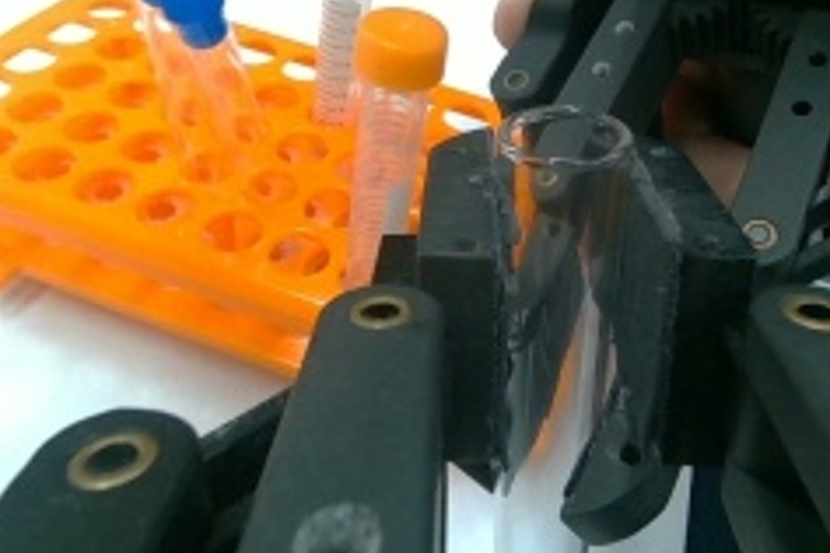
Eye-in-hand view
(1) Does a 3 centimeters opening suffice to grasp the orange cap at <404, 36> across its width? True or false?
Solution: True
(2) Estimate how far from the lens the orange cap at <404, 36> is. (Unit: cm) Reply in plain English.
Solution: Around 16.8 centimeters.
